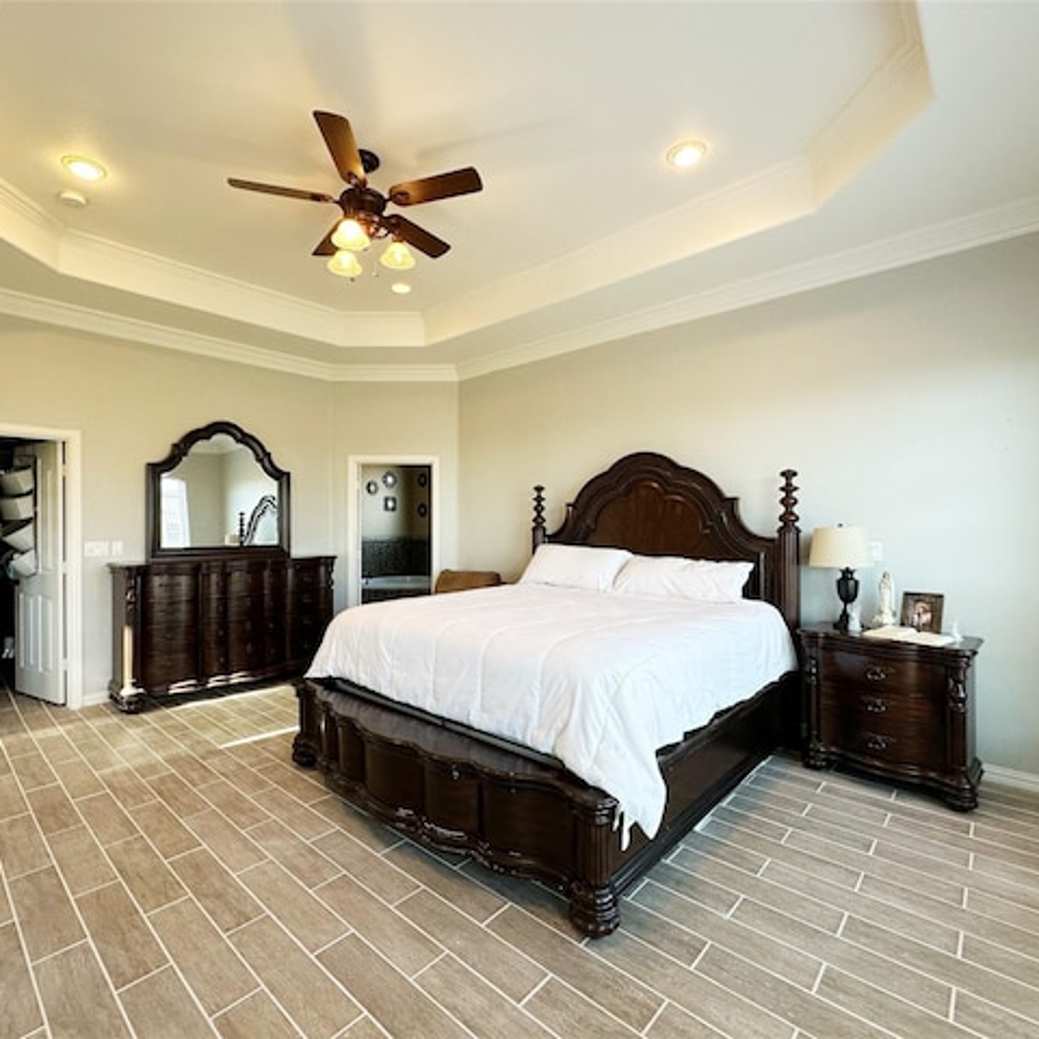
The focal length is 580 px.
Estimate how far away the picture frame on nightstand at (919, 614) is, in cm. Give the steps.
Edges: (900, 612), (943, 612)
True span ≈ 24.3 cm
Apparent span = 943 - 900 = 43 px
Distance = focal length · true span / apparent span = 580 · 24.3 / 43 = 327.8 cm
